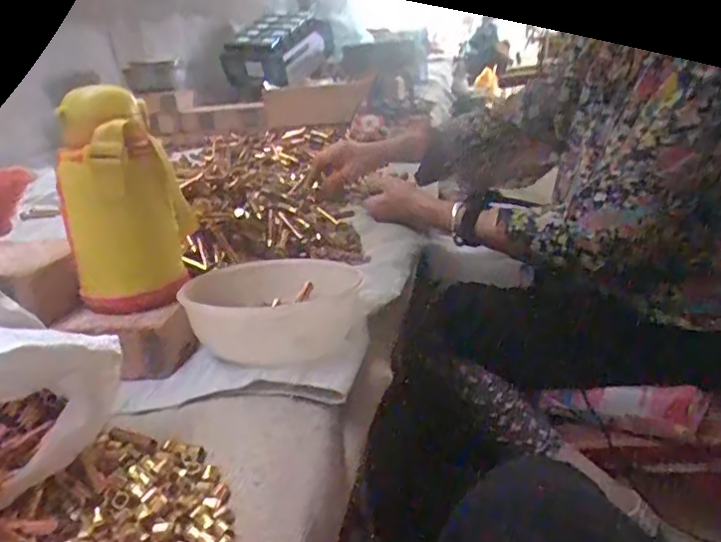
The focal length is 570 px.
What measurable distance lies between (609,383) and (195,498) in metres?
0.614

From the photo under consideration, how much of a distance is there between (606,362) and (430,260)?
0.292 m

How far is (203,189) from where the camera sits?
637 millimetres

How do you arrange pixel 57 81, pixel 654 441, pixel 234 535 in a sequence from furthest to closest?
pixel 57 81 > pixel 654 441 > pixel 234 535

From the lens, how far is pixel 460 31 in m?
2.348

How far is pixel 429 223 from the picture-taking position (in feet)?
2.649

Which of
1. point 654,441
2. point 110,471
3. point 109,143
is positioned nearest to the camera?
point 110,471

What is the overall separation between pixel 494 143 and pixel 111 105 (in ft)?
2.087

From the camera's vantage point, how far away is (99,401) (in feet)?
1.237

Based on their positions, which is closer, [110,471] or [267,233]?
[110,471]

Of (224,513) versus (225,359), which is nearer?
(224,513)

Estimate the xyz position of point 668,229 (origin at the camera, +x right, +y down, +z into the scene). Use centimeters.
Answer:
(34.4, -4.6, 63.4)

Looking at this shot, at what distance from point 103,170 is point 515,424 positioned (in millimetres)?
640

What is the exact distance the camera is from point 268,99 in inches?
49.38

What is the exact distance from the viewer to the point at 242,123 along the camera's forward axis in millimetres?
1243

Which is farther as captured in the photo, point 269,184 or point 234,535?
point 269,184

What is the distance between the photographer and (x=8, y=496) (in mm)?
336

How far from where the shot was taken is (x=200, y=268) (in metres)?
0.579

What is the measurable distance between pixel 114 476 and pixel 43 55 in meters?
1.156

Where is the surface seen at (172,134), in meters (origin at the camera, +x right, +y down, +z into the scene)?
(-0.424, -0.309, 1.283)

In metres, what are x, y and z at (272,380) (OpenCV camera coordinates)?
(-0.067, 0.083, 0.431)

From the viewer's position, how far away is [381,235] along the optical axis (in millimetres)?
773

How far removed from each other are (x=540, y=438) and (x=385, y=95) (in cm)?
70.2
